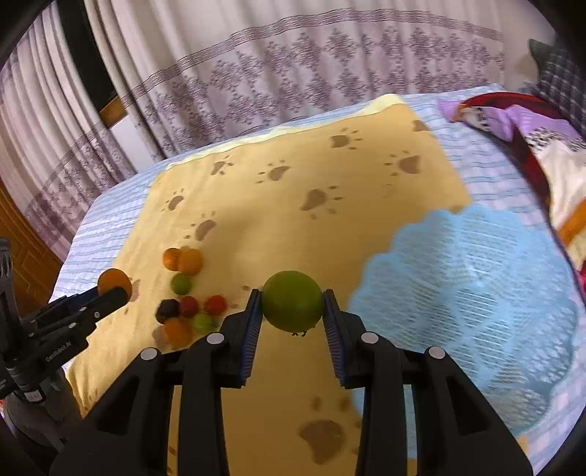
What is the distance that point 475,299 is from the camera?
155 mm

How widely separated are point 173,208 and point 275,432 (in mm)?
443

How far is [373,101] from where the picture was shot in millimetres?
387

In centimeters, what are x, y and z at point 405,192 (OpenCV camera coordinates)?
(15.3, -6.4, 26.6)

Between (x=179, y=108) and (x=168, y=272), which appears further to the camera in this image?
(x=179, y=108)

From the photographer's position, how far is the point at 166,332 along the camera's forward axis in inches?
8.98

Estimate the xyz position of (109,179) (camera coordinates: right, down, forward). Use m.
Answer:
(-0.943, -0.320, 0.862)

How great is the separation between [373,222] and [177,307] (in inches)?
10.56

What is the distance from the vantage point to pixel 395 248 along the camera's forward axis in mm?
183

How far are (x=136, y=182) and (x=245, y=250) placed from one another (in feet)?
1.954

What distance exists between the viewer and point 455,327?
6.00 inches

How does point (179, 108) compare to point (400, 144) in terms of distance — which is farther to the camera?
point (179, 108)

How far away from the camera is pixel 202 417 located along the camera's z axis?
0.139 feet

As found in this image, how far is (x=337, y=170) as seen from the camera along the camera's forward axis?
13.30 inches

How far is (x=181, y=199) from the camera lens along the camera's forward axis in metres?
0.443

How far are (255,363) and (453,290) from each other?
210 mm

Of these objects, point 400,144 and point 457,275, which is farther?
point 400,144

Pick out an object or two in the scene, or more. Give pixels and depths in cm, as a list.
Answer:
- smooth green fruit (292, 300): 10.6 cm
- light blue lattice basket (472, 304): 15.4 cm
